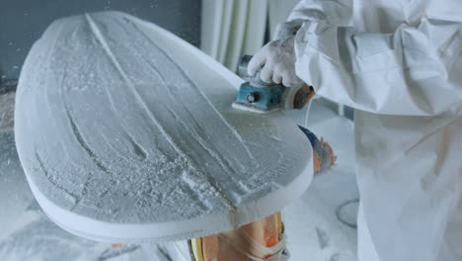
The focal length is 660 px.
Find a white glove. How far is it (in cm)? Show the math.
Position in the image: (275, 62)
Opposite edges: (251, 75), (294, 52)
Apparent span = sqrt((294 - 251)^2 + (75 - 52)^2) = 49 px
Physical span ≈ 10.0 cm
Depth = focal length * physical span / apparent span = 660 * 10.0 / 49 = 134.7 cm
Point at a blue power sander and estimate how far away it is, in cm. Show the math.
Position in the image: (257, 92)
Opposite edges: (238, 65), (273, 111)
Apparent span = sqrt((273 - 238)^2 + (111 - 65)^2) = 58 px
Physical span ≈ 12.7 cm
Depth = focal length * physical span / apparent span = 660 * 12.7 / 58 = 144.5 cm
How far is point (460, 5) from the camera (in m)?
1.108
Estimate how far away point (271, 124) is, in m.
1.411
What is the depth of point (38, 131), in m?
1.455
